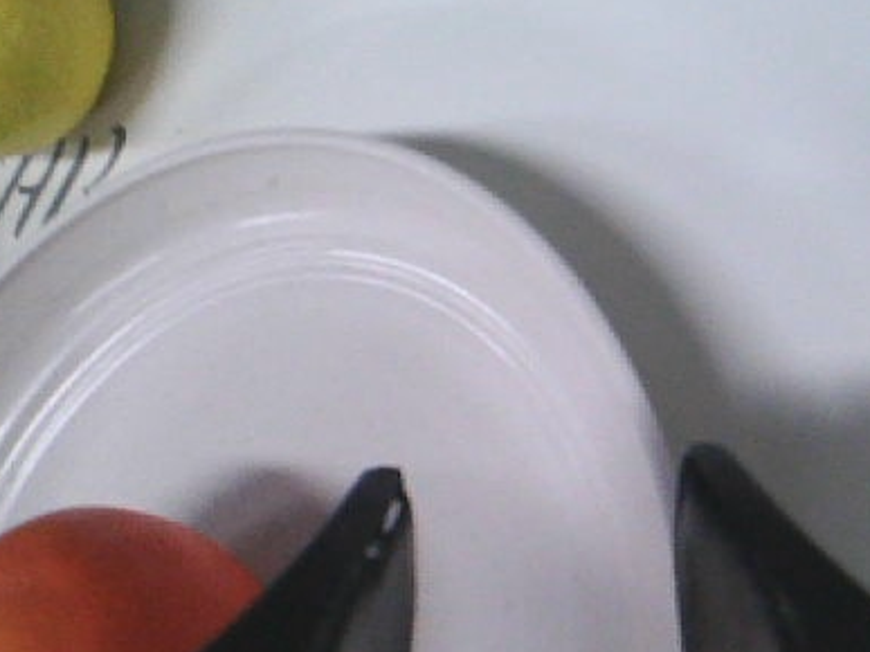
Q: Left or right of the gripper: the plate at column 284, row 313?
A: left
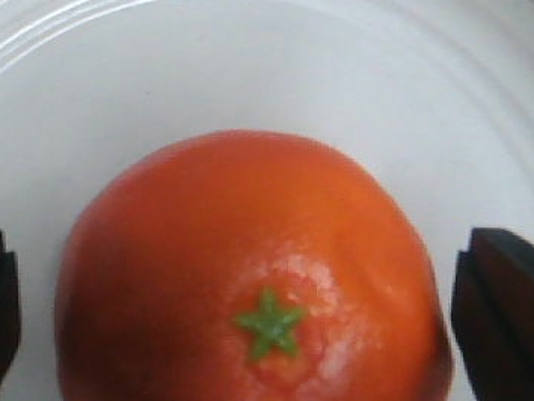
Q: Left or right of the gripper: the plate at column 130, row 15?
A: left
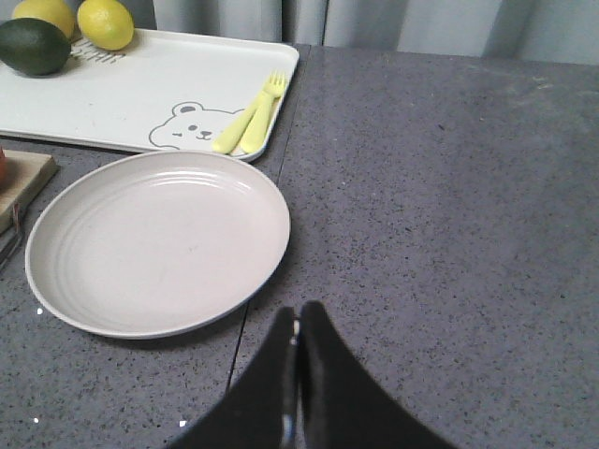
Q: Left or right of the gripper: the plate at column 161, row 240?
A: left
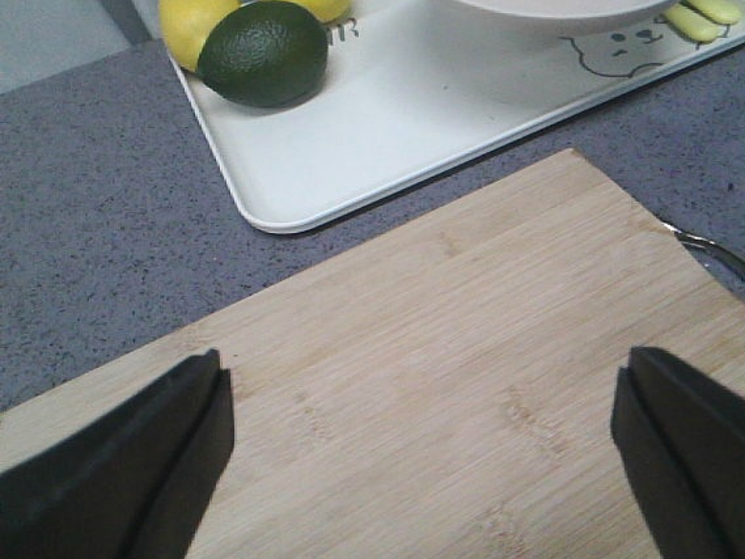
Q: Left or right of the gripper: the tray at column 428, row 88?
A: right
